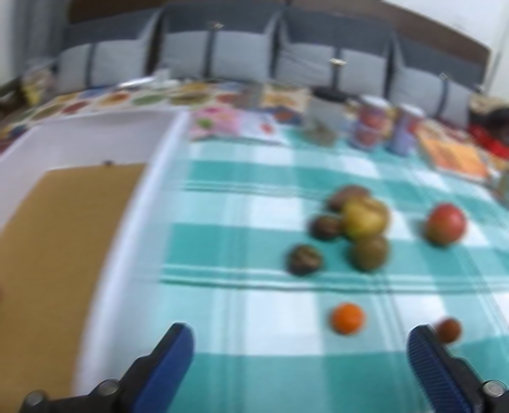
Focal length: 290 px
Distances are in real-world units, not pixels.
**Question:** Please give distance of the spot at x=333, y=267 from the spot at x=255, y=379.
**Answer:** 169 mm.

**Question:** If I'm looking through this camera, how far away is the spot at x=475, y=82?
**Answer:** 1257 mm.

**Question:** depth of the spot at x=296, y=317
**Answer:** 280 mm.

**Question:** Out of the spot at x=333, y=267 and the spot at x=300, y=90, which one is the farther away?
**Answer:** The spot at x=300, y=90.

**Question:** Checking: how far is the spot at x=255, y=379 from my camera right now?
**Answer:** 224 mm.

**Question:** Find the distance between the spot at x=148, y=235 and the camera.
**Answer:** 245 mm.

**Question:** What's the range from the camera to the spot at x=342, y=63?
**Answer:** 1222 mm.

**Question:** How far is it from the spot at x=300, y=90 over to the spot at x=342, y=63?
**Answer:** 248 mm.

